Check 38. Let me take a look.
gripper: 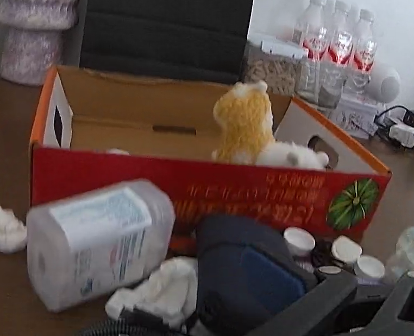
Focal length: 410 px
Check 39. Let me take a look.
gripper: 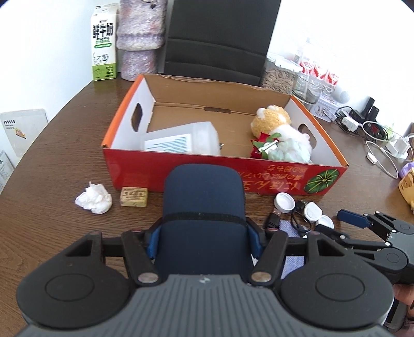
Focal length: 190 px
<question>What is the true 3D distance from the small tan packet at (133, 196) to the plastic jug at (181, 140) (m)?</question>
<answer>0.086 metres</answer>
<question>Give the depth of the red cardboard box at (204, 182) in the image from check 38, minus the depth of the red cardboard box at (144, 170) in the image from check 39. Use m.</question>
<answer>0.109 metres</answer>
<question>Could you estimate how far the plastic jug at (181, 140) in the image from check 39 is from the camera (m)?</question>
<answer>0.198 metres</answer>
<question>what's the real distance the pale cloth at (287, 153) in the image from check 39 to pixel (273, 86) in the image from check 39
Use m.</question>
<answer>0.342 metres</answer>
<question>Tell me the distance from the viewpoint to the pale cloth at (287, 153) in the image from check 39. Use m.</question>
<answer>0.235 metres</answer>
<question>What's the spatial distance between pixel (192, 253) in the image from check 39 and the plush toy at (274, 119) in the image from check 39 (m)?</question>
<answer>0.276 metres</answer>
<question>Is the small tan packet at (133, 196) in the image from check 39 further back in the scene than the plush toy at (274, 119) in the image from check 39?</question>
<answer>no</answer>
